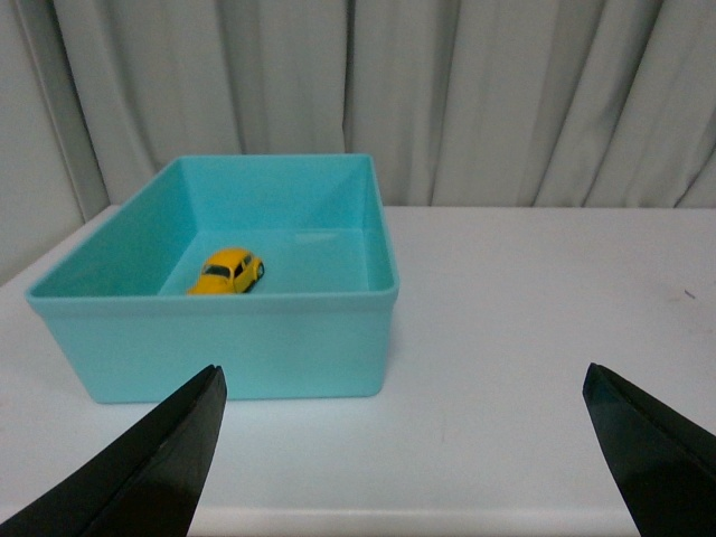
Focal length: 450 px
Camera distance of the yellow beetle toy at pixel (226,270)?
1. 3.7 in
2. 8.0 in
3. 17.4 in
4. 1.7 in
3
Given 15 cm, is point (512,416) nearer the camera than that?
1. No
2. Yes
1
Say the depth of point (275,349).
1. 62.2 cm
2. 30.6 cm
2
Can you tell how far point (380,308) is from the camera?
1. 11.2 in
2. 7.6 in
1
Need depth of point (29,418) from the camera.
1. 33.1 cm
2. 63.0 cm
1
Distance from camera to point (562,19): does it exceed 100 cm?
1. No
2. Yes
1
